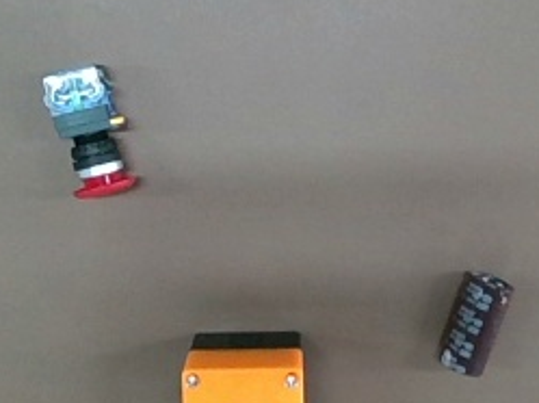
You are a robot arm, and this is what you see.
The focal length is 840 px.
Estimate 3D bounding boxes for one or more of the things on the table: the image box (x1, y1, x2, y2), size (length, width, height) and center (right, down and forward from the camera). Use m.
1. black cylindrical capacitor: [439, 271, 513, 377]; [0.064, 0.027, 0.029]; [0.130, 0.077, 0.539] m

